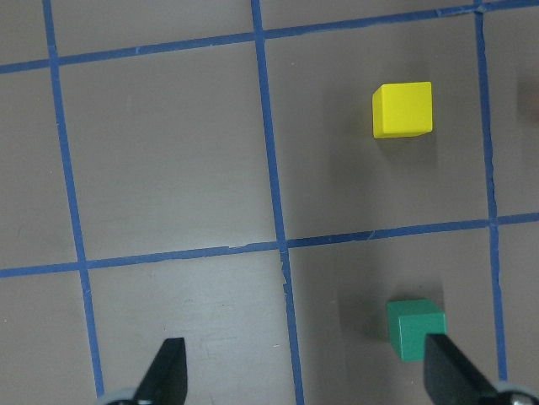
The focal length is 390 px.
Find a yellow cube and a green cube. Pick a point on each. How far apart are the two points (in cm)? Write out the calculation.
Yellow cube: at (401, 105), depth ≈ 39.0 cm
Green cube: at (414, 318), depth ≈ 40.6 cm
Difference in the image plane ≈ 21.8 cm
Depth difference = 40.6 − 39.0 = 1.6 cm
Straight-line distance = √(difference in the image plane² + depth difference²) = √(21.8² + 1.6²) = 21.9 cm
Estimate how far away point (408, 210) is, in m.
0.446
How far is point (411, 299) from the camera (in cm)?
45.3
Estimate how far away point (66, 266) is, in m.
0.466
